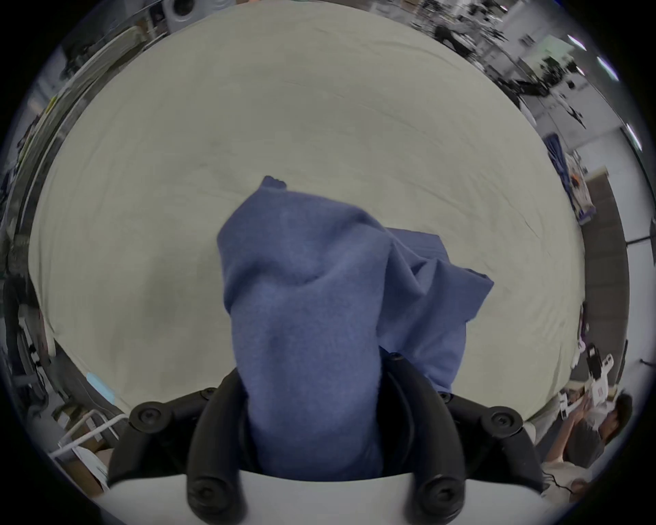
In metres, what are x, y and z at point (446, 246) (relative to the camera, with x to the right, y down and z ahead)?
(0.104, -0.015, 0.151)

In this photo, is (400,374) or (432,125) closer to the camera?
(400,374)

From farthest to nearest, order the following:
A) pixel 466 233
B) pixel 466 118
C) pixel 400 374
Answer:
pixel 466 118, pixel 466 233, pixel 400 374

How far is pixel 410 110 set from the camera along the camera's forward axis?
168 mm

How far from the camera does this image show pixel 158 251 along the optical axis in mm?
106

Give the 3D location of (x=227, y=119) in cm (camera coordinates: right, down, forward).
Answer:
(-9.0, -12.9, 12.6)

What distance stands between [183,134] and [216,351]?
0.601 feet

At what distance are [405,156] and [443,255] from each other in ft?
0.320

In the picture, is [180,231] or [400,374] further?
[180,231]

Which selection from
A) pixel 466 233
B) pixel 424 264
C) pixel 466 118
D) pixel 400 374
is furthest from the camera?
pixel 466 118

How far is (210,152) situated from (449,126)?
0.276 m

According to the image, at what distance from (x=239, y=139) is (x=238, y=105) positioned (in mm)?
50

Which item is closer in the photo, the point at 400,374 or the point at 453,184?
the point at 400,374

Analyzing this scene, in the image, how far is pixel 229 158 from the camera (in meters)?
0.123

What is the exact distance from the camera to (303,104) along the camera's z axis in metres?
0.141

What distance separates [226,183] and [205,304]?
86mm

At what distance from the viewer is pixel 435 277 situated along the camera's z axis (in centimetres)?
13.6

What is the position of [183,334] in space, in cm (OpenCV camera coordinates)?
(-10.1, 4.9, 10.4)

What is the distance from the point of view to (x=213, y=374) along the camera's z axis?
0.105 m

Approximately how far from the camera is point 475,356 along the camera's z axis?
148mm

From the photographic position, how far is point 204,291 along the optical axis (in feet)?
0.365

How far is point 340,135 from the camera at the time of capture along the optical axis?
14.3 centimetres

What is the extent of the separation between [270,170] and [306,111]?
7.4 cm
